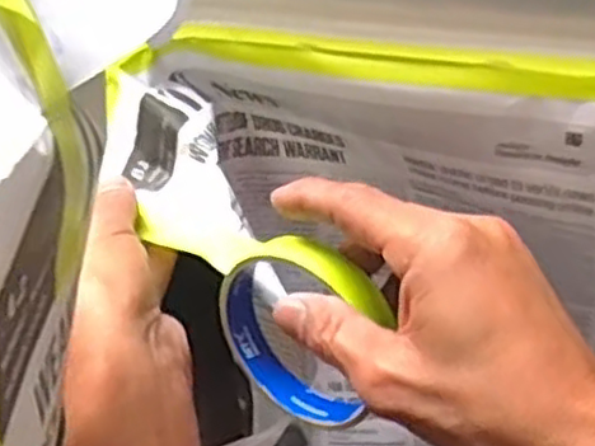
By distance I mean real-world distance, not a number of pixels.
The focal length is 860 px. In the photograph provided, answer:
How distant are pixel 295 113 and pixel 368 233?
0.145 metres

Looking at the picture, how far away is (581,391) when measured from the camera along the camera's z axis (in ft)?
0.895

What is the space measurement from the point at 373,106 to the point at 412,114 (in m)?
0.019

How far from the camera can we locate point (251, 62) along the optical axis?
41.9 cm

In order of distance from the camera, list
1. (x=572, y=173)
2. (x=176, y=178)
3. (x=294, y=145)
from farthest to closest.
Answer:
(x=294, y=145)
(x=176, y=178)
(x=572, y=173)

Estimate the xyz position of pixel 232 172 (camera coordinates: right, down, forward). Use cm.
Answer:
(-3.6, -2.8, 47.6)

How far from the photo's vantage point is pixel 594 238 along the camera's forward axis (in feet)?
1.324

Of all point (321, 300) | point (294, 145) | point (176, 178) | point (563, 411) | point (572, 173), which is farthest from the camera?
point (294, 145)

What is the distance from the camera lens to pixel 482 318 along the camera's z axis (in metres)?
0.277

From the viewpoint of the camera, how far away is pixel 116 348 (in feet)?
1.028

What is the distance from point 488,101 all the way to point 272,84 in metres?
0.109

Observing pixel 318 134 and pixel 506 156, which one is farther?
pixel 318 134

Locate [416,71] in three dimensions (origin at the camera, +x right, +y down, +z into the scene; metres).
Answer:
(0.053, -0.068, 0.383)

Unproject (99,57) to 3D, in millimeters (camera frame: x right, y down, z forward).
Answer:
(-39, -33, 172)

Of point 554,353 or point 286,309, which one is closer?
point 554,353

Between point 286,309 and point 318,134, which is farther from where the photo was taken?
point 318,134

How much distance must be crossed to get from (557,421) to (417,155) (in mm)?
177

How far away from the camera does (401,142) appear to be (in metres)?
0.414

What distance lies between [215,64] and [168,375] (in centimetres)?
17.1

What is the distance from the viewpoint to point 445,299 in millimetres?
281

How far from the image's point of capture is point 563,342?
281 millimetres

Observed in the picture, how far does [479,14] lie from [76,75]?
0.246m

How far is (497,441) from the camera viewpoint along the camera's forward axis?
10.79 inches
